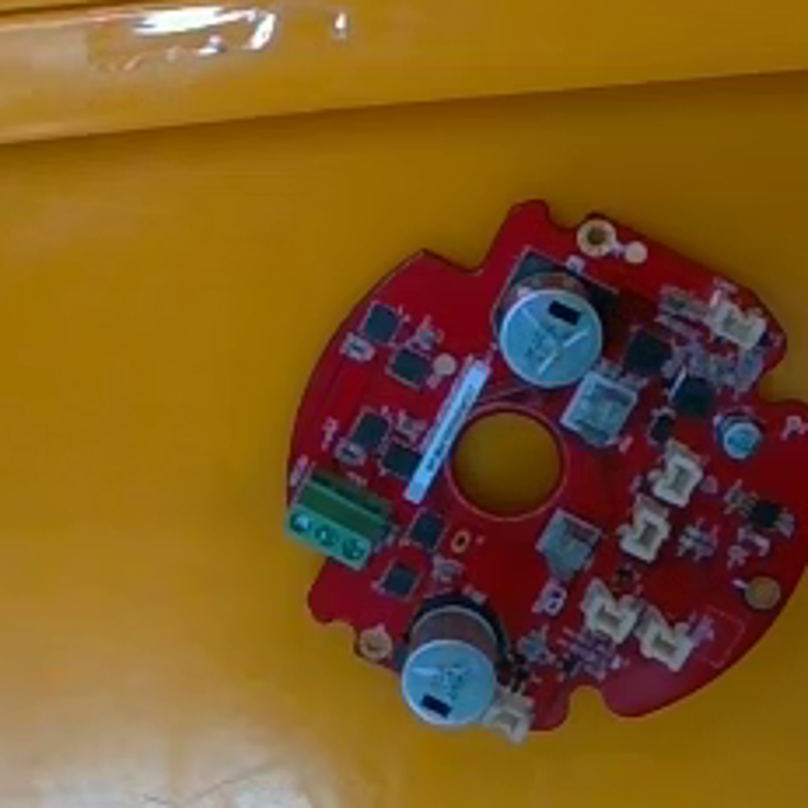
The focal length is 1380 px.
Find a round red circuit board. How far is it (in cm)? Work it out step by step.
Pixel: (673, 515)
Edge pixels: (364, 298), (743, 652)
Size in the image = √((743 − 364)² + (652 − 298)²) = 519 px
Actual size ≈ 9.1 cm
Depth = focal length × actual size ÷ size in the image = 1380 × 9.1 ÷ 519 = 24.2 cm
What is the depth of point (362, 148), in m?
0.231
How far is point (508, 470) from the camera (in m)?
0.244
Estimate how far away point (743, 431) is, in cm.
23.1
